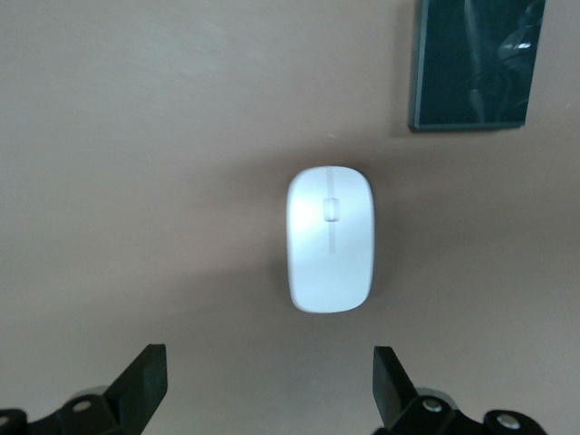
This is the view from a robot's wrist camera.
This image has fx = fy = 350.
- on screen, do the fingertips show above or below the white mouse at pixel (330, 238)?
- below
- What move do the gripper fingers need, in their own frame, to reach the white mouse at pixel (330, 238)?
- 0.037 metres right, then 0.043 metres up, then 0.088 metres forward
